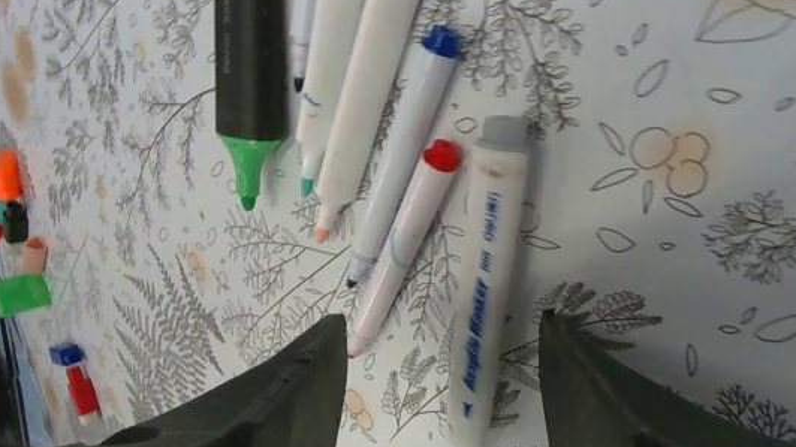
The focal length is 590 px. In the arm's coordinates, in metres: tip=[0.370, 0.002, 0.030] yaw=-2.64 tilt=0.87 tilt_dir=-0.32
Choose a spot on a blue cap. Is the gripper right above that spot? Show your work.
Blue cap: pixel (443, 41)
Where the gripper would land: (471, 315)
Error right in the image ≈ -0.009 m
Error up in the image ≈ 0.070 m
Image right, in the arm's axes = (cos(yaw), sin(yaw)) = (cos(-2.64), sin(-2.64)) = (-0.877, -0.481)
Image up, in the arm's axes = (-sin(yaw), cos(yaw)) = (0.481, -0.877)
Move = error right × image right + error up × image up = -0.009 × (-0.877, -0.481) + 0.070 × (0.481, -0.877) = (0.042, -0.057) m
Target = tip + move = (0.370, 0.002) + (0.042, -0.057) = (0.412, -0.055) m
Distance to move = √(0.042² + (-0.057)²) = 0.071 m
Lined up (within 0.02 m)? 0.071 ≥ 0.02, so no
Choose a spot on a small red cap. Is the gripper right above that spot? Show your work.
Small red cap: pixel (443, 156)
Where the gripper would land: (471, 315)
Error right in the image ≈ -0.010 m
Error up in the image ≈ 0.042 m
Image right, in the arm's axes = (cos(yaw), sin(yaw)) = (cos(-2.64), sin(-2.64)) = (-0.877, -0.481)
Image up, in the arm's axes = (-sin(yaw), cos(yaw)) = (0.481, -0.877)
Move = error right × image right + error up × image up = -0.010 × (-0.877, -0.481) + 0.042 × (0.481, -0.877) = (0.029, -0.032) m
Target = tip + move = (0.370, 0.002) + (0.029, -0.032) = (0.399, -0.030) m
Distance to move = √(0.029² + (-0.032)²) = 0.043 m
Lined up (within 0.02 m)? 0.043 ≥ 0.02, so no
